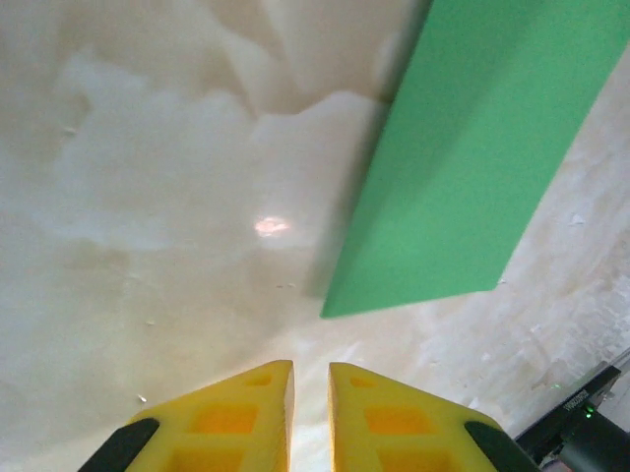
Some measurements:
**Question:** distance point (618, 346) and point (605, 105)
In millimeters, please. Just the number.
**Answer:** 366

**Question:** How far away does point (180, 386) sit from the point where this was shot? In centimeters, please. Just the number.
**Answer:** 9.0

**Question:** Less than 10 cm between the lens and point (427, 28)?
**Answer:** yes

